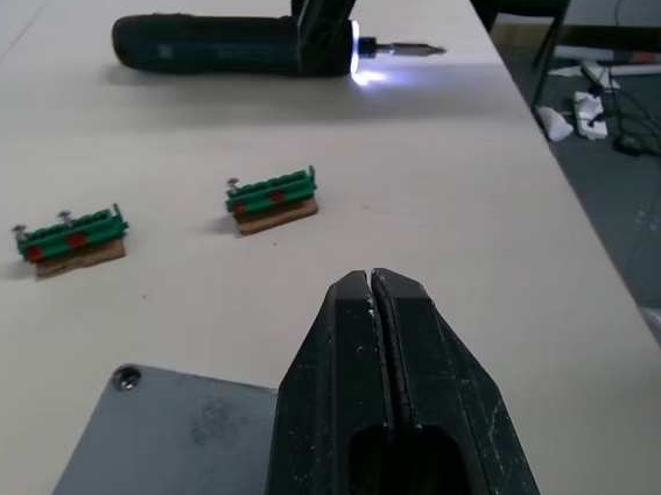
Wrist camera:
[request] Tell me the distance from the viewpoint to the lid @ (x=162, y=446). Measure in metres. Return JSON.
[reply] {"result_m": 0.117}
[request] The spot at (x=295, y=89) and the spot at (x=173, y=459): which is further from the camera? Return JSON.
[reply] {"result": "spot at (x=295, y=89)"}
[request] Work out which of the spot at (x=448, y=340) and the spot at (x=255, y=411) is closer to the camera. Return JSON.
[reply] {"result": "spot at (x=448, y=340)"}
[request] Now determine: the spot at (x=95, y=488) or the spot at (x=35, y=283), which is farther from the camera? Return JSON.
[reply] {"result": "spot at (x=35, y=283)"}
[request] Let me know the depth of the spot at (x=337, y=43). Measure in metres. Return JSON.
[reply] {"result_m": 0.320}
[request] Based on this photo, what's the distance between the lid @ (x=162, y=446) and the spot at (x=255, y=411)? Measure in metres. Return JSON.
[reply] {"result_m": 0.025}
